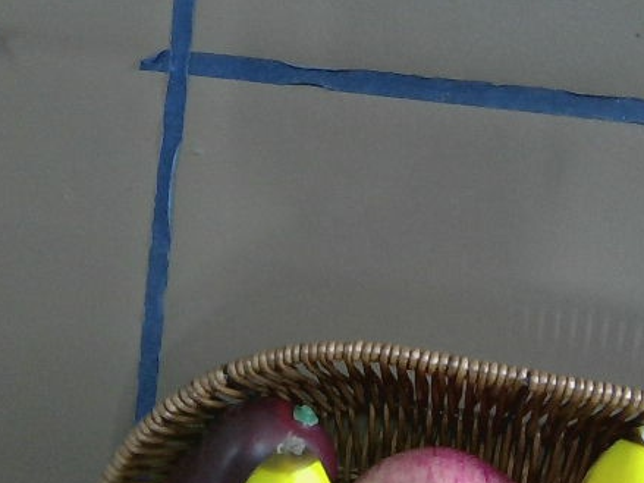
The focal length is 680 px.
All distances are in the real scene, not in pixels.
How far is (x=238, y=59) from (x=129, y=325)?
128 millimetres

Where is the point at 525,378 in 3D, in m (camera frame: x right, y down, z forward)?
(0.070, 0.047, 0.231)

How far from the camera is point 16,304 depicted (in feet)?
1.065

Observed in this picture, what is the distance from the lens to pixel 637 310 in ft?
0.867

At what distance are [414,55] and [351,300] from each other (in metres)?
0.105

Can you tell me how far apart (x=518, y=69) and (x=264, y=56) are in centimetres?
10.5

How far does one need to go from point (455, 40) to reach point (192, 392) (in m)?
0.171

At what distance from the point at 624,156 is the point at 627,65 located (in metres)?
0.035

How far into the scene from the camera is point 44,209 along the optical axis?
316 mm

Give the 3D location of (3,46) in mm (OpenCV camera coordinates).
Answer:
(-142, -87, 310)

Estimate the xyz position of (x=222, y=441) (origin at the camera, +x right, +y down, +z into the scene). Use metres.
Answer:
(-0.036, 0.072, 0.250)

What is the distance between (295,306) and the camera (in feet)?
0.968

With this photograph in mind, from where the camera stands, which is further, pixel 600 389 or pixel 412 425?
pixel 412 425

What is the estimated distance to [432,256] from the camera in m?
0.280

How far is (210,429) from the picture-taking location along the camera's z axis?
25.9 cm

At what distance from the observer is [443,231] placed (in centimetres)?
27.7

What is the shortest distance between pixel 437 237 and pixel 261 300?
3.20 inches

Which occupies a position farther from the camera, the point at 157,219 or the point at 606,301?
the point at 157,219

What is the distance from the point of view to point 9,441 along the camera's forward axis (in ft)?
1.096

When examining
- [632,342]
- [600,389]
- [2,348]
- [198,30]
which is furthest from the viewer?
[2,348]

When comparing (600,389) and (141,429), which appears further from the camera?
(141,429)

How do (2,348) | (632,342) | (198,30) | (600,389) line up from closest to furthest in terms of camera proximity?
(600,389)
(632,342)
(198,30)
(2,348)

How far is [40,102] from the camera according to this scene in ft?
1.016
